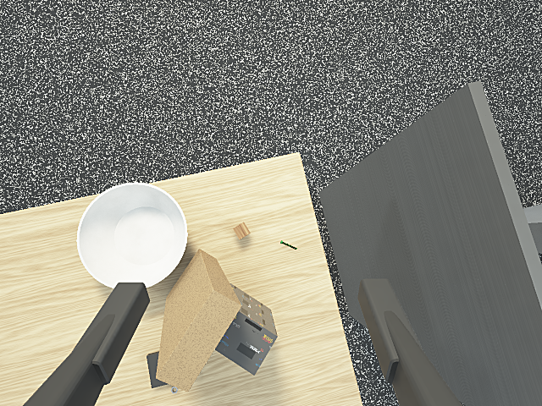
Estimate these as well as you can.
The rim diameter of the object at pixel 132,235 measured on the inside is 15 cm.
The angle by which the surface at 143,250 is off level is 0°.
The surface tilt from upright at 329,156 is 90°.
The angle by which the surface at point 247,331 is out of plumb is 90°.
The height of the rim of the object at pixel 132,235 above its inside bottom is 5 cm.
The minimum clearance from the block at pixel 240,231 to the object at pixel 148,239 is 7 cm.
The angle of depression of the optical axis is 82°.
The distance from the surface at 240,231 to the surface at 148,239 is 15 cm.
